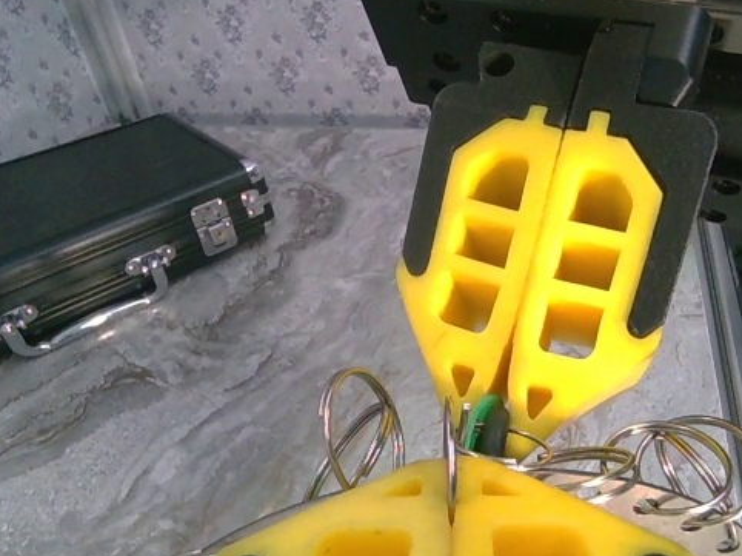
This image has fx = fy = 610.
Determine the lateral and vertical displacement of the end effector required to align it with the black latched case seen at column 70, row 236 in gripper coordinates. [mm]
It's 250 millimetres to the left and 82 millimetres down in the gripper's frame.
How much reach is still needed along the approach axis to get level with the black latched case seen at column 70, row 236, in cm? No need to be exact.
It's 30 centimetres.
